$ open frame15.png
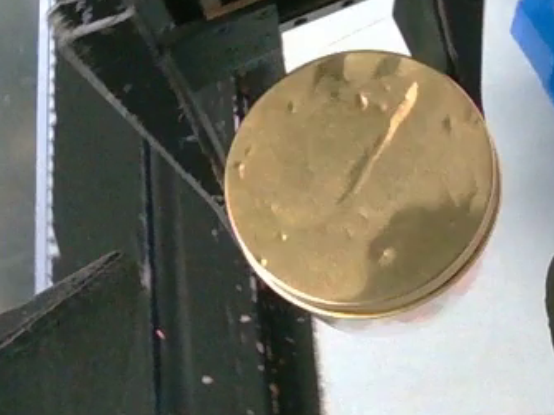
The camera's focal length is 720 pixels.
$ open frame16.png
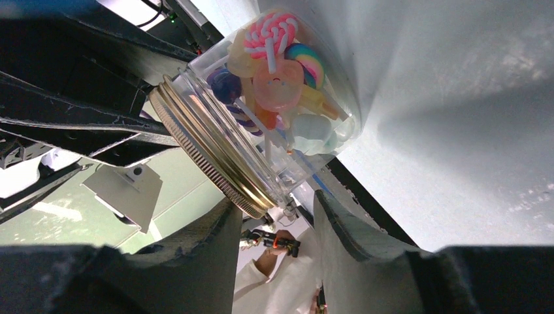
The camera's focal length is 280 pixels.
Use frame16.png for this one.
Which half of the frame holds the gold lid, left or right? left
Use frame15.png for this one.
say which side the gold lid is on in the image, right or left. right
